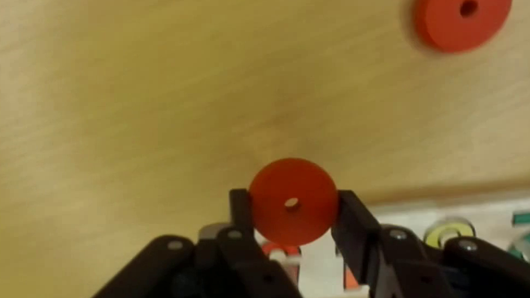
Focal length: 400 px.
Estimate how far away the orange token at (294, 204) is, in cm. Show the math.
True size ≈ 3.7 cm
Opposite edges: (277, 160), (309, 243)
Size in pixels = √((309 - 277)² + (243 - 160)²) = 89 px
Distance = focal length × true size / size in pixels = 400 × 3.7 / 89 = 16.6 cm
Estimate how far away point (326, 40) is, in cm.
17.9
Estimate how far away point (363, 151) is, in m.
0.202
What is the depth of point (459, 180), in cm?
20.9
